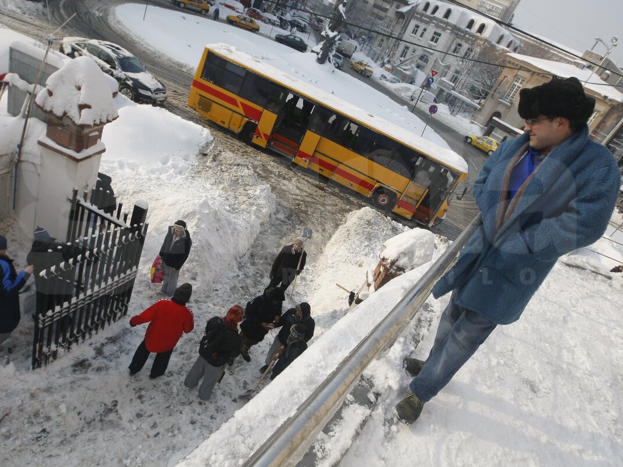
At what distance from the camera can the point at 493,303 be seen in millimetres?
2206

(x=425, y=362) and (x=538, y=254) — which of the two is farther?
(x=425, y=362)

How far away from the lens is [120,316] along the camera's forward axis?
17.8 ft

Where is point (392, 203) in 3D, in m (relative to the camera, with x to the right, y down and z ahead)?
(3.05, -1.13, 14.48)

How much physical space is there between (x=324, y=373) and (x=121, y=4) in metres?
34.7

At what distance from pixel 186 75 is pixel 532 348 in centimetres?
2169

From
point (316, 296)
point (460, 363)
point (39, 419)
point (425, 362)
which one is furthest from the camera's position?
point (316, 296)

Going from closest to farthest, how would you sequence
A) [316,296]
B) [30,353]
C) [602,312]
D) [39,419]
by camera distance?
[39,419] → [30,353] → [602,312] → [316,296]

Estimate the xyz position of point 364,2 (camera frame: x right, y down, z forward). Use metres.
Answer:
(9.15, -40.46, 67.06)

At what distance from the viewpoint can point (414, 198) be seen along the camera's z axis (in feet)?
46.7

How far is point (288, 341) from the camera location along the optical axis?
17.8 ft

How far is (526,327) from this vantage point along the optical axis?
4.92 meters

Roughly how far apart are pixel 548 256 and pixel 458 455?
156 centimetres

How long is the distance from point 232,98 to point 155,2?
83.3ft

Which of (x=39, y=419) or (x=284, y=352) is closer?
(x=39, y=419)

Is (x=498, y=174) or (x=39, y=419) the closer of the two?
(x=498, y=174)

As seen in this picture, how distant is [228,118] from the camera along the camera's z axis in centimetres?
1475

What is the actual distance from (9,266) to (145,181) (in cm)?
497

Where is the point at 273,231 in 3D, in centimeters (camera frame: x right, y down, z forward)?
(-106, -5, 1052)

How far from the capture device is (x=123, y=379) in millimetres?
4677

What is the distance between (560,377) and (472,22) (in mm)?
68403

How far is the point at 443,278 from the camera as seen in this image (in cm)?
244

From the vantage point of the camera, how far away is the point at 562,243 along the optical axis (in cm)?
180
